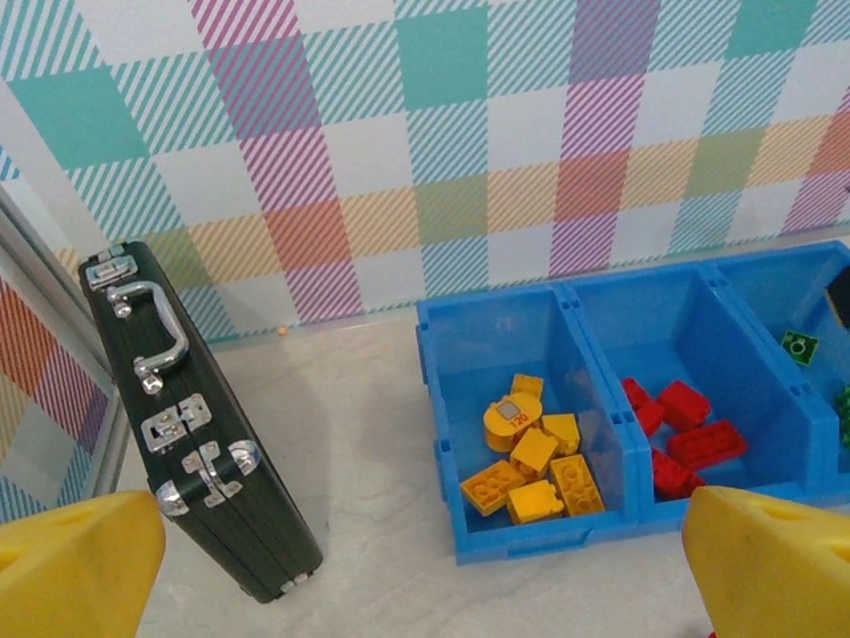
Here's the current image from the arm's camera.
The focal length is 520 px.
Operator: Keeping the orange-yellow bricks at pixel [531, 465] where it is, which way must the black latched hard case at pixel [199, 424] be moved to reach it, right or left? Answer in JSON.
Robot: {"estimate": "right"}
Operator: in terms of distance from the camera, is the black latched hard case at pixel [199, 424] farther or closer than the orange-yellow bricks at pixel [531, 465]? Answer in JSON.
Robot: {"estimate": "closer"}
